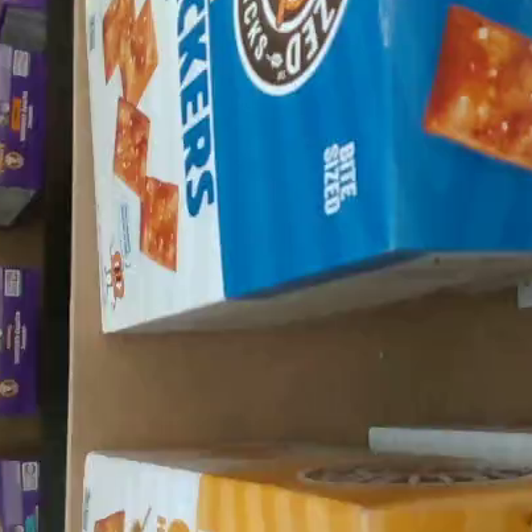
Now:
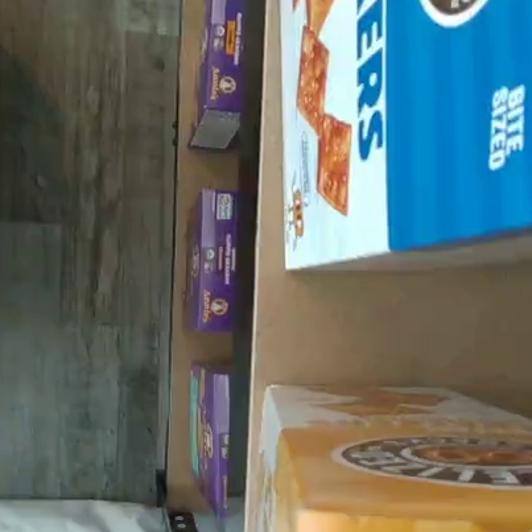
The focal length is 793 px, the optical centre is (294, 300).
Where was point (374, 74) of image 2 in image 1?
[201, 138]
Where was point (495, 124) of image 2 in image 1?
[328, 176]
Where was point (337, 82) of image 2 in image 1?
[160, 147]
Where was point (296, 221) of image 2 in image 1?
[115, 283]
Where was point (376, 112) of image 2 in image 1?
[206, 172]
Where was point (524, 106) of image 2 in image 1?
[355, 158]
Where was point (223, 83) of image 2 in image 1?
[9, 159]
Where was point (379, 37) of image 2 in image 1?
[205, 105]
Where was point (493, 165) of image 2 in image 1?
[328, 210]
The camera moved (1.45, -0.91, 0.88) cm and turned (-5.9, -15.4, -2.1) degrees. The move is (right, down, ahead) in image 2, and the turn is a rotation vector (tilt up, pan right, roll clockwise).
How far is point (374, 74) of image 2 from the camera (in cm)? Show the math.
In image 1: (201, 138)
Lens distortion: small
Without the rotation = (201, 138) rotated by (5.9, 15.4, 2.1) degrees = (424, 50)
Shift in x = 424 - 374 = 50 px
Pixels from centre = 424 - 294 = 130 px
Depth = (focal length * move right - pixels from centre * move ahead) / shift = (793 * 1.45 - 130 * 0.88) / 50 = (1149.85 - 114.4) / 50 = 1035.45 / 50 = 20.7 cm
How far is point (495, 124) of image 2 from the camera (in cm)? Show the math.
In image 1: (328, 176)
Lens distortion: small
Without the rotation = (328, 176) rotated by (5.9, 15.4, 2.1) degrees = (560, 87)
Shift in x = 560 - 495 = 65 px
Pixels from centre = 560 - 294 = 266 px
Depth = (focal length * move right - pixels from centre * move ahead) / shift = (793 * 1.45 - 266 * 0.88) / 65 = (1149.85 - 234.08) / 65 = 915.77 / 65 = 14.1 cm
